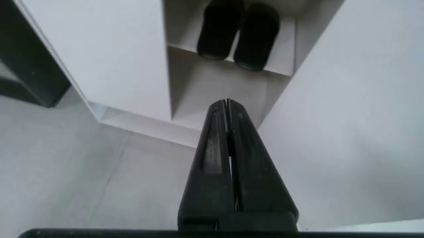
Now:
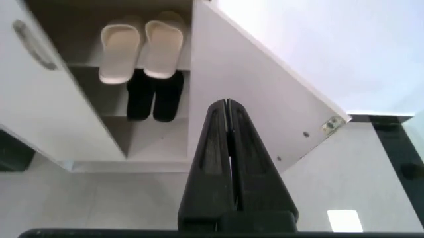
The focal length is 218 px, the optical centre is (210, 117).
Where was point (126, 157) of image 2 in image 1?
[173, 116]
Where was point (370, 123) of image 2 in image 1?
out of view
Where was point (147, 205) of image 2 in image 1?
[184, 180]
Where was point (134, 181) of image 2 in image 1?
[174, 148]
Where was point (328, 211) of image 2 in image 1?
out of view
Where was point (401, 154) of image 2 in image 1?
out of view
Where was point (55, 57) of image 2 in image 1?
out of view
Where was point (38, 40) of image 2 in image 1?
out of view
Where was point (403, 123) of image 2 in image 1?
out of view
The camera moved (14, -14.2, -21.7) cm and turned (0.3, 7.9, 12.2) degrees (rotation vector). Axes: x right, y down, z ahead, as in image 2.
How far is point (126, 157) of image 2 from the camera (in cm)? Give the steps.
Match in image 1: (173, 116)
Lens distortion: small
Without the rotation = (173, 116) rotated by (-0.3, -7.9, -12.2) degrees = (142, 128)
Disparity in y = 128 - 157 = -29 px
Pixels from centre = 128 - 117 = 11 px
Depth = (focal length * move down - pixels from centre * move ahead) / disparity = (218 * (-14.2) - 11 * (-21.7)) / (-29) = (-3095.6 - (-238.7)) / (-29) = -2856.9 / (-29) = 98.5 cm
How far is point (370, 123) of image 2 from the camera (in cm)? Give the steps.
Match in image 1: out of view, so can't triangulate
Depth ~ 135.3 cm
